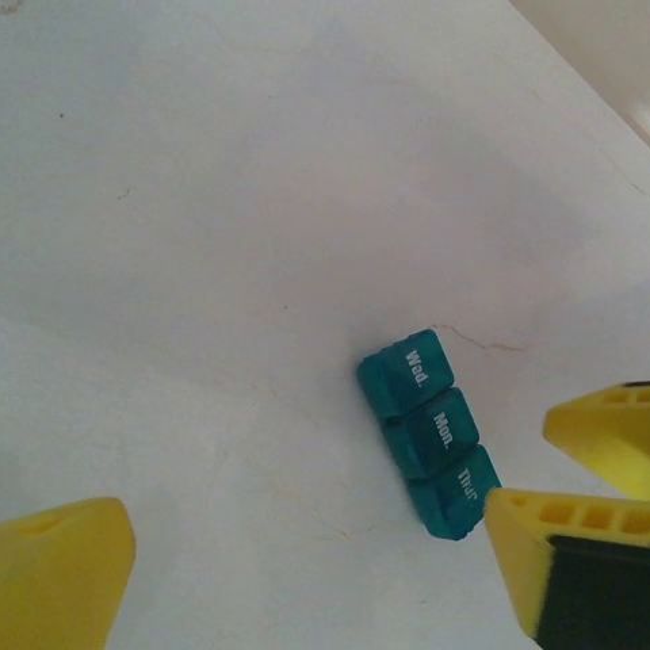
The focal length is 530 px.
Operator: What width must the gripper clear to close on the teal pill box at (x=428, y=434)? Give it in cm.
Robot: Around 2.9 cm
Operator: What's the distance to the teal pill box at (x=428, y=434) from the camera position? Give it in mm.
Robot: Around 227 mm
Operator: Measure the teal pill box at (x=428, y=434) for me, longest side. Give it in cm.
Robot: Around 4.1 cm
